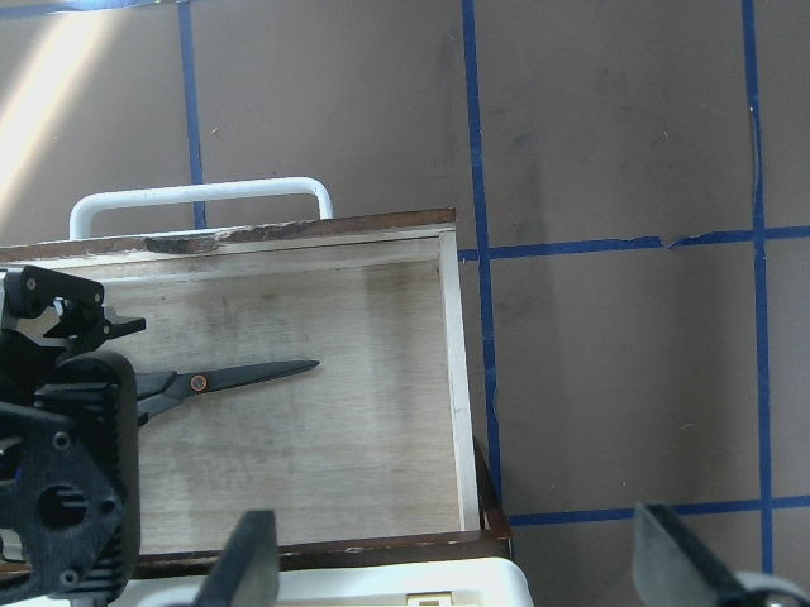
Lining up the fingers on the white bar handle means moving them 209 mm left and 100 mm up.
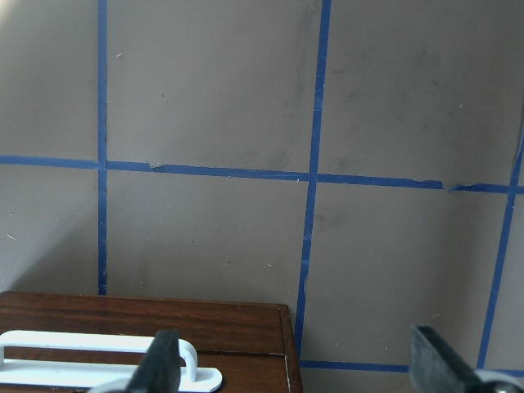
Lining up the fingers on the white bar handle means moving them 199 mm left and 68 mm down.
